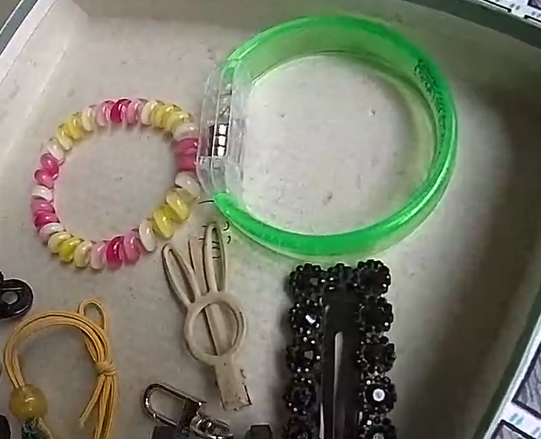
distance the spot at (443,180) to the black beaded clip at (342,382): 58 millimetres
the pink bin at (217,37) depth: no pink bin in this image
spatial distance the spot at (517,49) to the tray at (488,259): 58 millimetres
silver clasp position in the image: (165,403)
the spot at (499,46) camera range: 112 millimetres
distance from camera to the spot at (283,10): 145 millimetres
